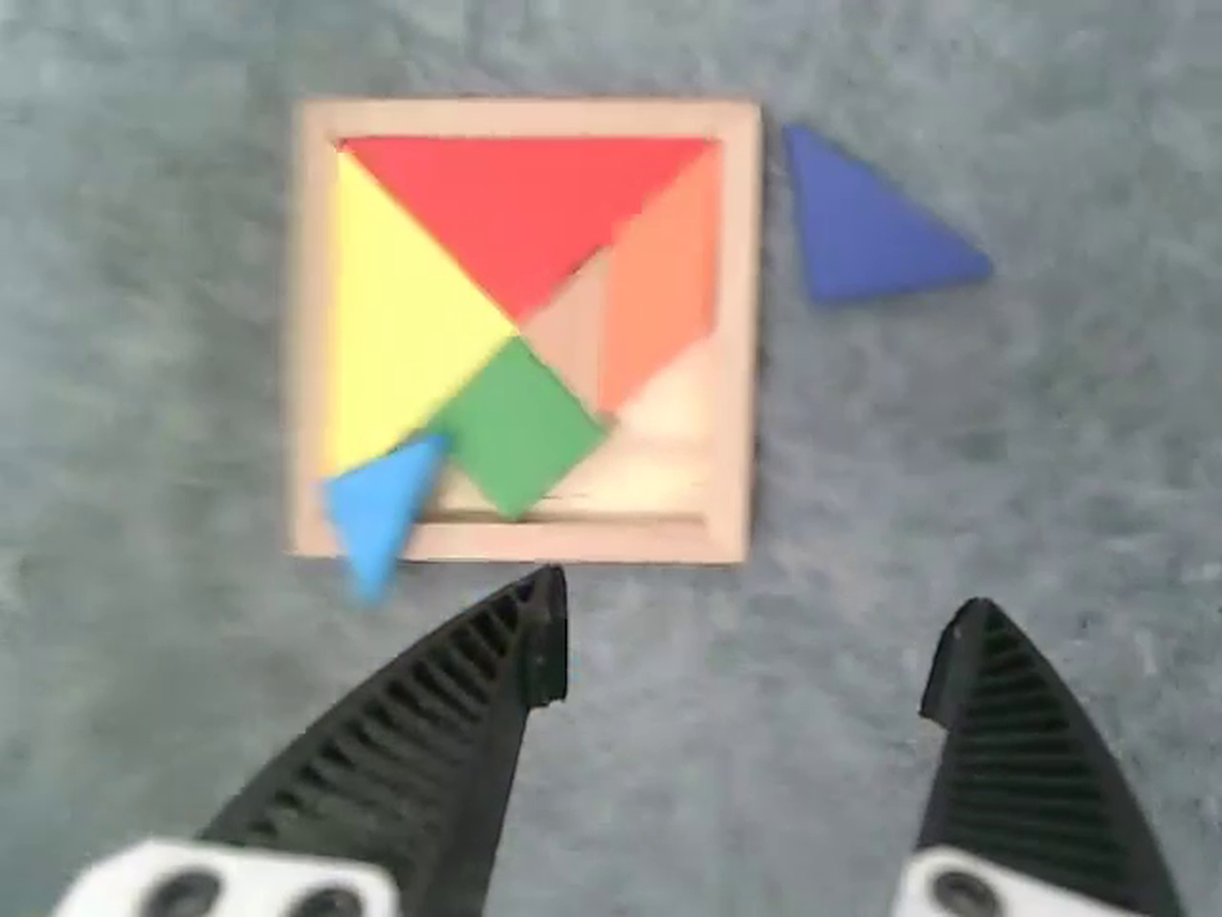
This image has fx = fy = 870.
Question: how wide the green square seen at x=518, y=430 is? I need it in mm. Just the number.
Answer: 37

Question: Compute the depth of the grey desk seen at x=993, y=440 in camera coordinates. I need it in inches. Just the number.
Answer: 9.3

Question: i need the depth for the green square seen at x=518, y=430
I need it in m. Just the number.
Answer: 0.246

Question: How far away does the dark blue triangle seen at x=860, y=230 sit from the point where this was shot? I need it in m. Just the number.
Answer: 0.230

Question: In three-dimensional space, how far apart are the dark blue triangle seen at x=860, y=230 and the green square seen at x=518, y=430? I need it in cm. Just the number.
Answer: 10.7

